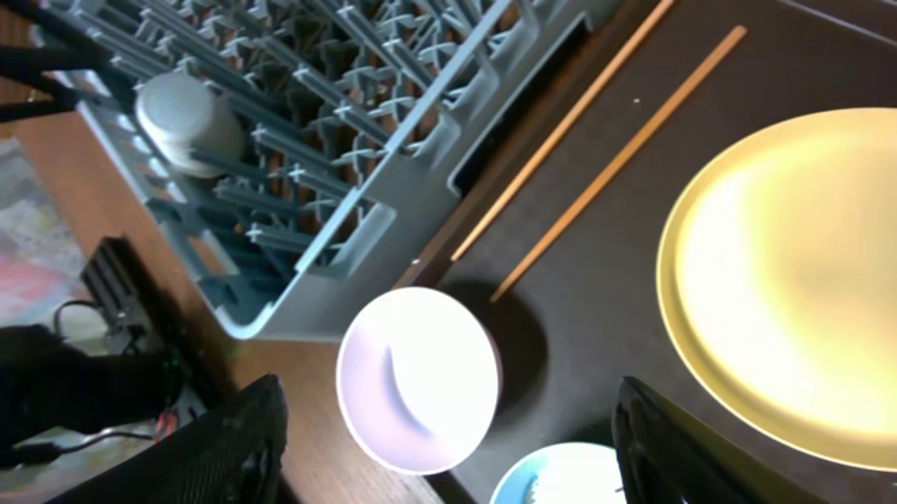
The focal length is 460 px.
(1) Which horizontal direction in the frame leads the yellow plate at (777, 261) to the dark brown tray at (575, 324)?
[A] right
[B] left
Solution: B
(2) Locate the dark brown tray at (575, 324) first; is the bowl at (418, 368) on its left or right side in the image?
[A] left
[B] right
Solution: A
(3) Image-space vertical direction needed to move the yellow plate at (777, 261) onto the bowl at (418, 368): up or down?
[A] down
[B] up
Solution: A
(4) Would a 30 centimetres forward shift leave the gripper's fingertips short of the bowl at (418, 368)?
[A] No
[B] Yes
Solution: A
